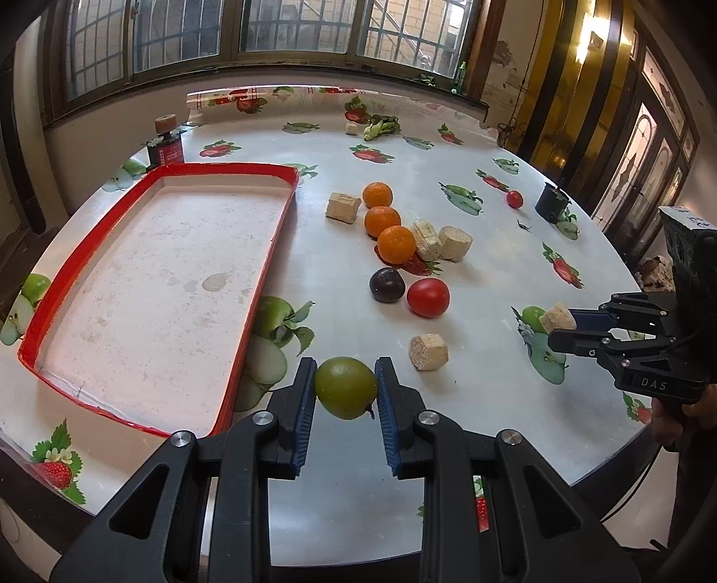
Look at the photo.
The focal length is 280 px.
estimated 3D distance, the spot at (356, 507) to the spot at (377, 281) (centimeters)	15.9
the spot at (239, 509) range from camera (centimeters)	4.5
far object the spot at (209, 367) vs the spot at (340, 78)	spot at (340, 78)
